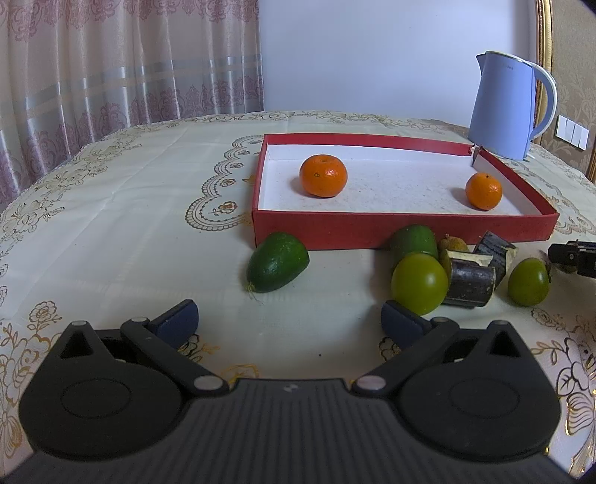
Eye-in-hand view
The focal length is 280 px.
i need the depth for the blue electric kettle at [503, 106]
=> ~397 millimetres
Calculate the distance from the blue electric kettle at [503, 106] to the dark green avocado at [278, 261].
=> ~574 millimetres
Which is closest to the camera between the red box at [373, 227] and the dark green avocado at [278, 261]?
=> the dark green avocado
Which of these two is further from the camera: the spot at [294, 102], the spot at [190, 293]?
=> the spot at [294, 102]
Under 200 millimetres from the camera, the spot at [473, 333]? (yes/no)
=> yes
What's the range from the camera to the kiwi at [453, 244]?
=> ~168 millimetres
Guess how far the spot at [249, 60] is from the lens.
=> ~1115 millimetres
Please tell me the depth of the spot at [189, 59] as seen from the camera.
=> ~809 millimetres
